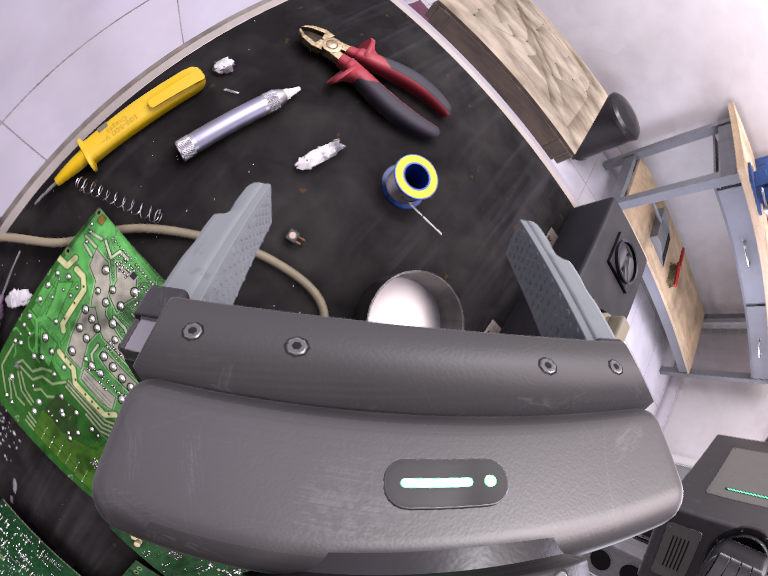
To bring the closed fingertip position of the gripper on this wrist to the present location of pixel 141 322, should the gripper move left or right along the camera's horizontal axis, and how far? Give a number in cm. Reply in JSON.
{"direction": "left", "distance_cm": 6.4}

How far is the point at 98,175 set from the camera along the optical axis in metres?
0.188

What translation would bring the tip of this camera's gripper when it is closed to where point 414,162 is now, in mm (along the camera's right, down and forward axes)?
(18, -66, 104)

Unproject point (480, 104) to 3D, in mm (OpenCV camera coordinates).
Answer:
(101, -192, 317)

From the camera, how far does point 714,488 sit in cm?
31.9

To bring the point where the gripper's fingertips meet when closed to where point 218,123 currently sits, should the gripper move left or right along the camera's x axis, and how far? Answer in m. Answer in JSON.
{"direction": "left", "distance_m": 0.124}

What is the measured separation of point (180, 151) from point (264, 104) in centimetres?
7.1

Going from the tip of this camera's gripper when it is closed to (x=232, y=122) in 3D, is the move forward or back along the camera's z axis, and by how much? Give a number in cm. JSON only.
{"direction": "forward", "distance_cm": 6.5}

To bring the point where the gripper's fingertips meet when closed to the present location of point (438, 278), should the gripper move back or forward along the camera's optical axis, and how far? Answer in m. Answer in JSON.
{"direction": "forward", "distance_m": 0.097}

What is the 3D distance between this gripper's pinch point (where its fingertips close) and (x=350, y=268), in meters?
0.114

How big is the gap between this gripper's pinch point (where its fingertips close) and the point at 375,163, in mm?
141

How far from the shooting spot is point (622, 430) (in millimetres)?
53

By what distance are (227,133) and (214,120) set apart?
1.4cm

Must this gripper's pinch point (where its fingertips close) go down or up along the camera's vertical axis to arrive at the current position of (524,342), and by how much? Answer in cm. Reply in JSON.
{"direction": "down", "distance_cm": 4.3}

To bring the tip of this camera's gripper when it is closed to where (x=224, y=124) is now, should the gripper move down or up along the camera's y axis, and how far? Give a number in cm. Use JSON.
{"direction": "up", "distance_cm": 8.7}

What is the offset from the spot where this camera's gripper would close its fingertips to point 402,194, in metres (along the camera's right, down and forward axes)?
(0.009, -0.041, 0.109)

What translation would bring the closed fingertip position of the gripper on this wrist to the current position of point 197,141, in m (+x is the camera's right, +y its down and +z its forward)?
(-0.137, -0.073, 0.055)

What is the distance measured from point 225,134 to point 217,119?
0.013 meters

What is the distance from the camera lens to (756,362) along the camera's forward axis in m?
1.062

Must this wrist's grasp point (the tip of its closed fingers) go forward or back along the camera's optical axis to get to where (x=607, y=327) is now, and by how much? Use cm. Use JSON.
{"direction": "back", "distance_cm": 5.1}
